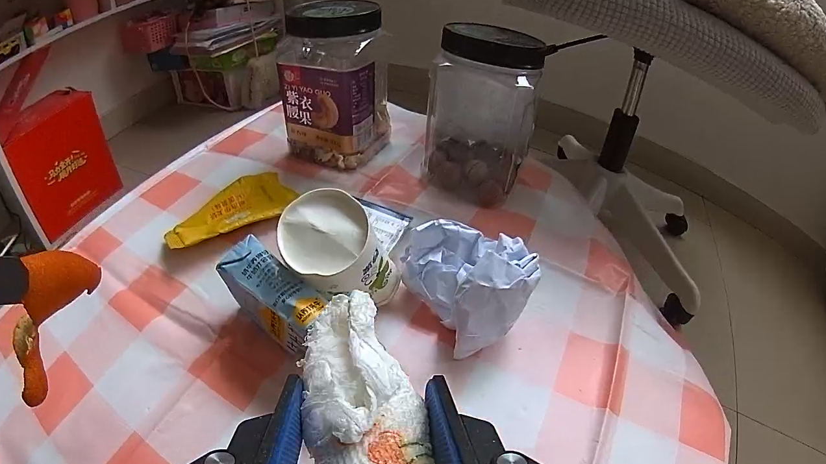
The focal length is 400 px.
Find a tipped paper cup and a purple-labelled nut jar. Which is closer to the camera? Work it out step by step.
Tipped paper cup: at (333, 246), depth ~ 21.8 cm
Purple-labelled nut jar: at (333, 87), depth ~ 33.3 cm
Compare the depths: 21.8 < 33.3
Answer: tipped paper cup
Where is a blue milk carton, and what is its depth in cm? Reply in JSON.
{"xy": [271, 298], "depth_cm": 22.1}
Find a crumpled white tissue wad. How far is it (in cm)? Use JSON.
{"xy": [369, 450], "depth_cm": 9.6}
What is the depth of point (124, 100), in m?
1.111
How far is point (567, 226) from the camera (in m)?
0.347
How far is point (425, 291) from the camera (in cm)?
27.3
